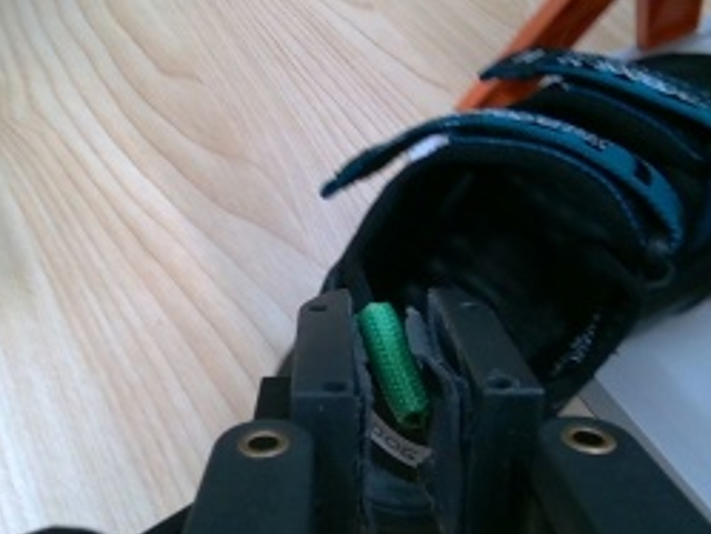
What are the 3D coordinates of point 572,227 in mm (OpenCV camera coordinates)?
(48, -9, 140)

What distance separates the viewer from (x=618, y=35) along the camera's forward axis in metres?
0.316

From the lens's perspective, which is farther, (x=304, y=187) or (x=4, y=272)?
(x=304, y=187)

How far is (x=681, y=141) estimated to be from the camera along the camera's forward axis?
0.147 meters

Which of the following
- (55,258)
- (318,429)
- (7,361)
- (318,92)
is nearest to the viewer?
(318,429)

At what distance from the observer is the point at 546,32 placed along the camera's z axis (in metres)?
0.233

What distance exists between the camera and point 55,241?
21.0 centimetres

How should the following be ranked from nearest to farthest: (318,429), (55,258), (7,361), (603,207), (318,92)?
(318,429) < (603,207) < (7,361) < (55,258) < (318,92)

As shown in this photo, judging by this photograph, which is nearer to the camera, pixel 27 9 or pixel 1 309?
pixel 1 309

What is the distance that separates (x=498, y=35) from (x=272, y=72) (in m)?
0.113

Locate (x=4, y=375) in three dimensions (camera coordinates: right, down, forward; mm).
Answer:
(-105, 33, 181)

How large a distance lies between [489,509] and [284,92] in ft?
0.723

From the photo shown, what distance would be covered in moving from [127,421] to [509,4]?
0.272 metres

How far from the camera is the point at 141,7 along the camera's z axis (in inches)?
11.30

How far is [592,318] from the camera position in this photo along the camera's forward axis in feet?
0.463

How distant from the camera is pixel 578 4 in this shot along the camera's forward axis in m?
0.229

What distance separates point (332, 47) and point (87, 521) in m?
0.219

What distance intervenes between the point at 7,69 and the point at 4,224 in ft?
0.270

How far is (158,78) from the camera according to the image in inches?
10.30

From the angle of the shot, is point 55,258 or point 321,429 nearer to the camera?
point 321,429

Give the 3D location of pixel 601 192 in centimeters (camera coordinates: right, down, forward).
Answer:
(4.9, -1.5, 12.6)

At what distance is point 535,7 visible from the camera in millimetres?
323

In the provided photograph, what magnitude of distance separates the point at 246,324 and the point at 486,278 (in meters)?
0.084
